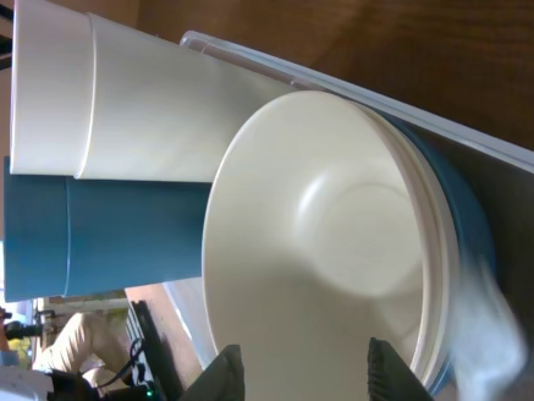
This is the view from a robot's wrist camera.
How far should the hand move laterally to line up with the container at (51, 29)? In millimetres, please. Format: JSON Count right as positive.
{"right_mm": -112}
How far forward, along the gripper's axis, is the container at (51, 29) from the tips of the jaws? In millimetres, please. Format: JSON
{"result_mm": 127}
